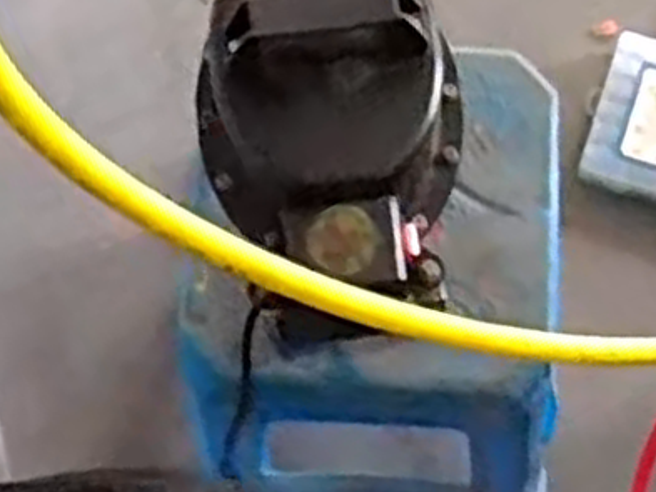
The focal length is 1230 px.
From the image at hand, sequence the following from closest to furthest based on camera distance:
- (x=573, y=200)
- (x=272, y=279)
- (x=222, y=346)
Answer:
1. (x=272, y=279)
2. (x=222, y=346)
3. (x=573, y=200)

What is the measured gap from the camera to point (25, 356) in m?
1.441

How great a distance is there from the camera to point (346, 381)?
868 mm

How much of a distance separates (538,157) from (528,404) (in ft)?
0.584

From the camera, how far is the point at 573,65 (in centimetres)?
145.9

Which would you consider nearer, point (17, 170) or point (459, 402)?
point (459, 402)

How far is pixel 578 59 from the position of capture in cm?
146.2

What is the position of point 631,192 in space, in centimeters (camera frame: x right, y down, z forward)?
(34.3, -6.0, 137.4)

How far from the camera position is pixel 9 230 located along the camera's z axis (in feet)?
4.842

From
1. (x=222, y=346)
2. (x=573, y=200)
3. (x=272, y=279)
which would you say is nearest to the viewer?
(x=272, y=279)

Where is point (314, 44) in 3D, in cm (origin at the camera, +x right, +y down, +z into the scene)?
(-0.7, -11.1, 68.8)

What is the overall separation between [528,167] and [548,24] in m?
0.688

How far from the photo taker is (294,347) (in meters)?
0.853

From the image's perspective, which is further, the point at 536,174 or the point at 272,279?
the point at 536,174

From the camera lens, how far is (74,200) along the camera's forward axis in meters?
1.471

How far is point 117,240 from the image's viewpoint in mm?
1483

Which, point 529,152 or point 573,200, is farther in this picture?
point 573,200

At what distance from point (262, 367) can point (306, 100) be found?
0.244 meters

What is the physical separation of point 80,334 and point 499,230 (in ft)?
2.272

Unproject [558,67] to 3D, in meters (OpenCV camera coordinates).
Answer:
(0.275, -0.212, 1.465)

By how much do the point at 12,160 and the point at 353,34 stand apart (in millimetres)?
843

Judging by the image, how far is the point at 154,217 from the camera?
1.276 ft

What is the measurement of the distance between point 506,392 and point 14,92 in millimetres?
567
